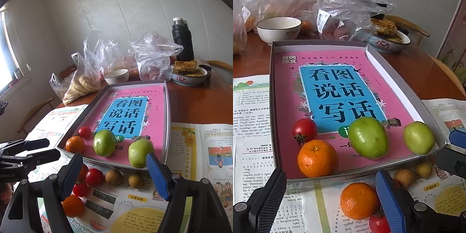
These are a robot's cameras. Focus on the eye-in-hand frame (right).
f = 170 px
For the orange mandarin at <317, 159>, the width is 1.6 inches.
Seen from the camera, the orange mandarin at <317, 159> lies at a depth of 6.3 inches.
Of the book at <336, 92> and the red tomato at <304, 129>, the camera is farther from the book.
